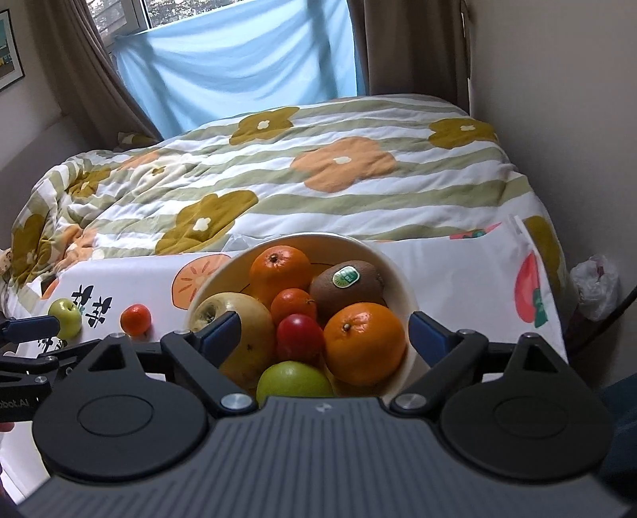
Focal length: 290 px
The camera depth at the spot at (319, 390) is 172 millimetres.
The camera depth at the spot at (498, 58) is 783 millimetres.
The camera depth at the spot at (318, 379) is 176 millimetres.
The camera depth at the spot at (289, 64) is 1295 millimetres.
The camera depth at the spot at (356, 446) is 44 millimetres.
The camera depth at the spot at (241, 362) is 196 millimetres.
The distance of the spot at (319, 390) from the spot at (241, 362) is about 61 millimetres.
The spot at (256, 108) is at a depth of 1447 millimetres.
